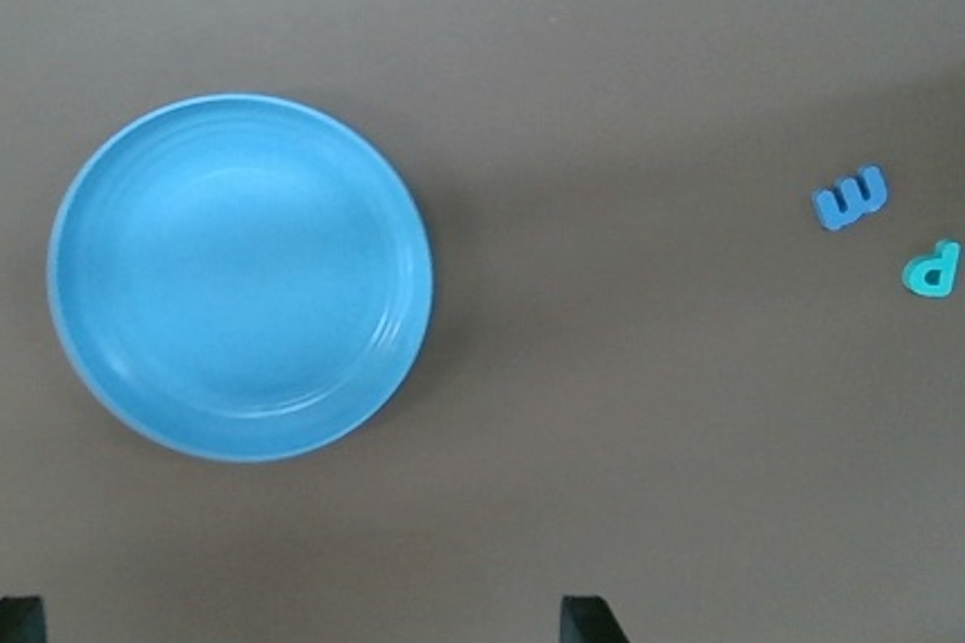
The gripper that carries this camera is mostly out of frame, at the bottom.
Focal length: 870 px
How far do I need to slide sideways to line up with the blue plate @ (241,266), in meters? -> 0.054 meters left to line up with the blue plate @ (241,266).
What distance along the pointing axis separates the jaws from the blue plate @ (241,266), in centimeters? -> 30.9 centimeters.
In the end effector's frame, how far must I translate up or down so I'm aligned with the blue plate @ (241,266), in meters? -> The TCP, moving up or down in the gripper's frame to center on the blue plate @ (241,266), needs to go 0.046 meters up.
